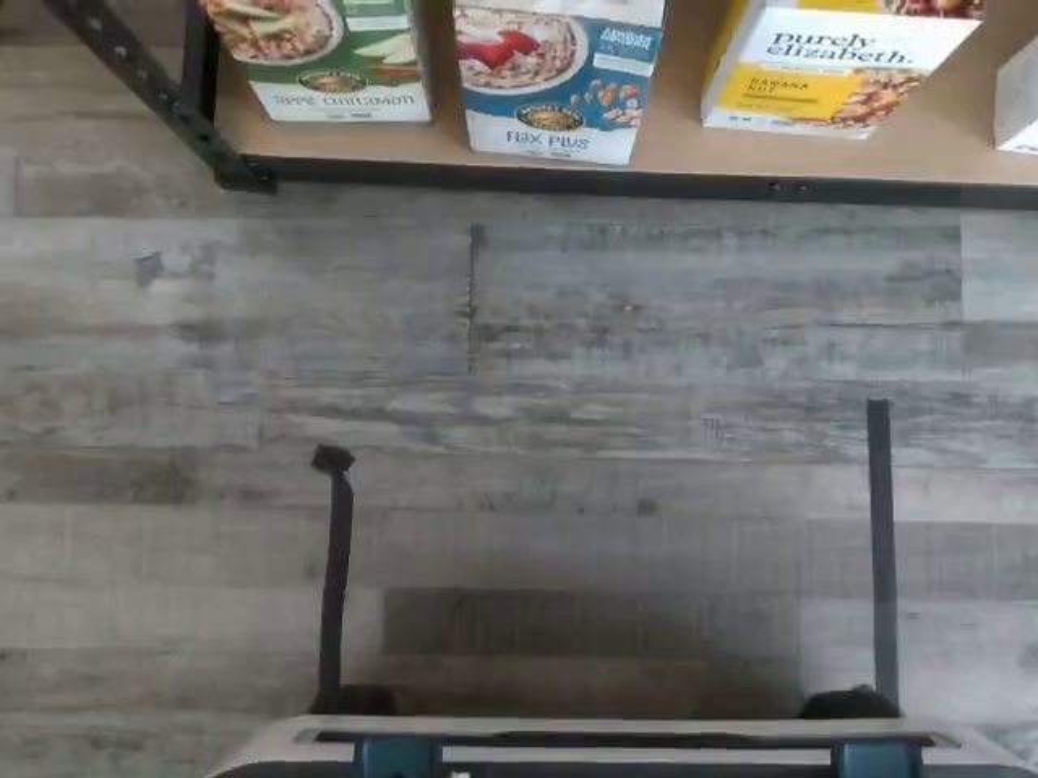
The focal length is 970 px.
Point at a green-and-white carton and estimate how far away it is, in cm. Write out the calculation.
Pixel: (326, 60)
Endpoints: (239, 60), (424, 60)
Apparent size = 424 - 239 = 185 px
Physical size ~ 12.4 cm
Distance = focal length * physical size / apparent size = 970 * 12.4 / 185 = 65.0 cm
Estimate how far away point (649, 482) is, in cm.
83.2
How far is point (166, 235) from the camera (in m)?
0.85
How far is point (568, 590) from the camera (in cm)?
82.8
